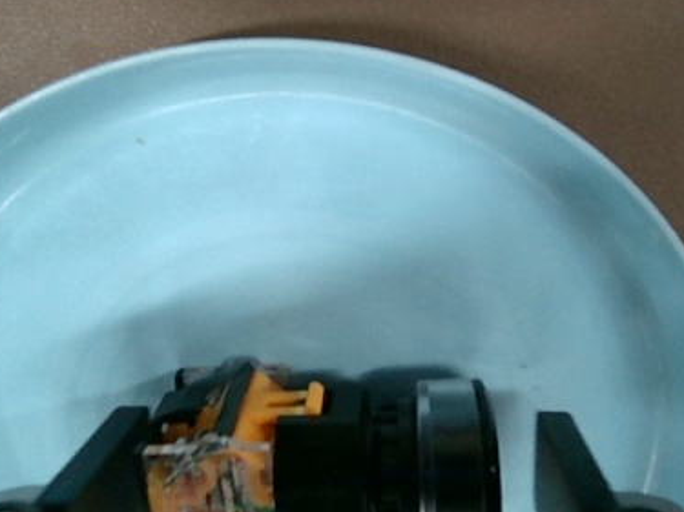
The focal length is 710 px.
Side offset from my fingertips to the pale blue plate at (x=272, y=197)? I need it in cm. left: 1.2 cm
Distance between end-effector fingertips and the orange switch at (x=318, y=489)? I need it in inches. 1.4 in
